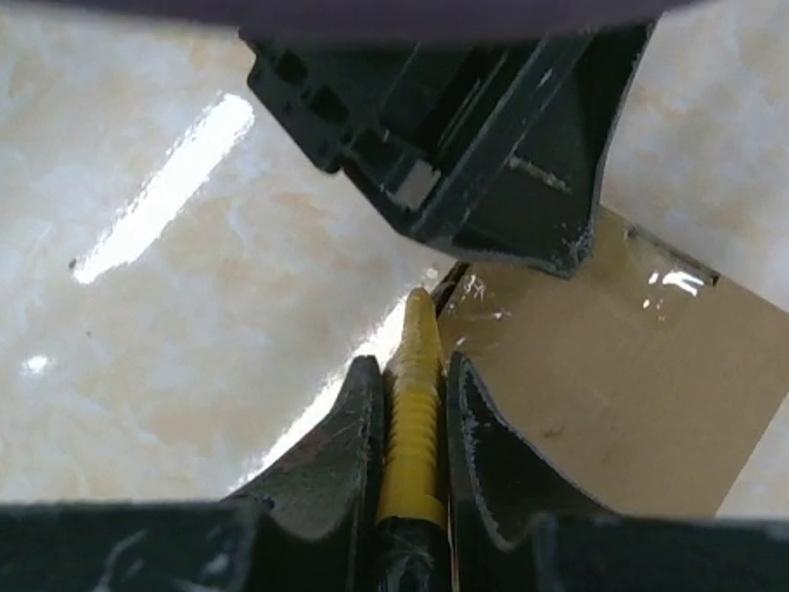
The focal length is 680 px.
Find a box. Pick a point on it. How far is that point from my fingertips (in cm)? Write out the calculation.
Where the fingertips would meet: pixel (424, 373), depth ≈ 14.9 cm
Box: pixel (642, 371), depth ≈ 20.6 cm
Ahead = object depth - fingertip depth = 20.6 - 14.9 = 5.7 cm
Right of the fingertips ≈ 6.5 cm
Down from the fingertips ≈ 0.7 cm
Straight-line distance = √(ahead² + right² + down²) = √(5.7² + 6.5² + 0.7²) = 8.7 cm
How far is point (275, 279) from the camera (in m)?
0.27
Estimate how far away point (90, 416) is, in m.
0.27
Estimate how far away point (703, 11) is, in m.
0.27
